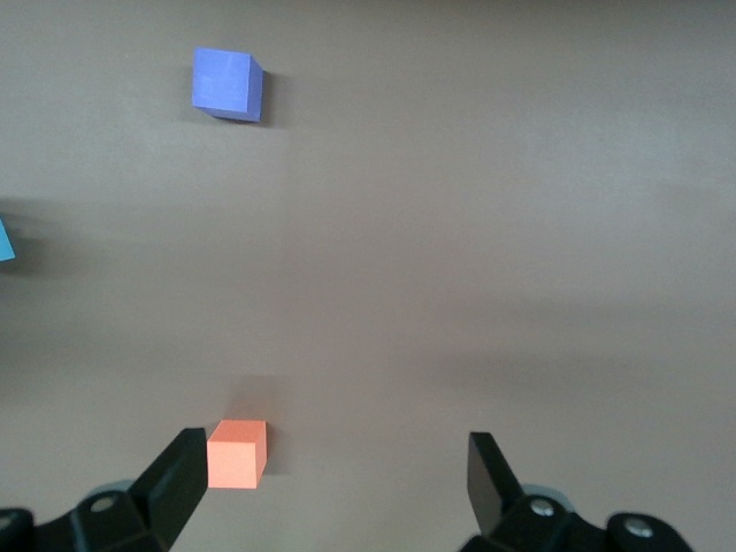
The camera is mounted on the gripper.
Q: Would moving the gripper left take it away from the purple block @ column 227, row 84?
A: No
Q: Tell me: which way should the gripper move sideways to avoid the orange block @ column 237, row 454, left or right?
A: Right
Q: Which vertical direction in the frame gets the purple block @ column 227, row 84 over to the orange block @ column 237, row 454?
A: Down
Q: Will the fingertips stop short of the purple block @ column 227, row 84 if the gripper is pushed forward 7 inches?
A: Yes
